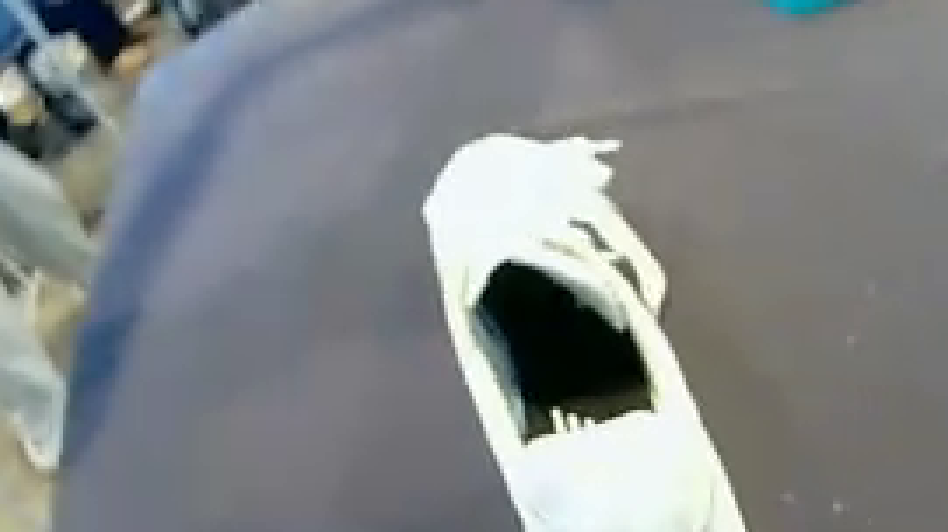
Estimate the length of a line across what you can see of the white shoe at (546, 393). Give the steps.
True size: about 7.8 cm
Edges: (479, 415), (669, 354)
Size in pixels = sqrt((669 - 479)^2 + (415 - 354)^2) = 200 px
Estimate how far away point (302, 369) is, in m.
0.45
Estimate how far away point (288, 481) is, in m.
0.40
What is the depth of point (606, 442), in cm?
22.8
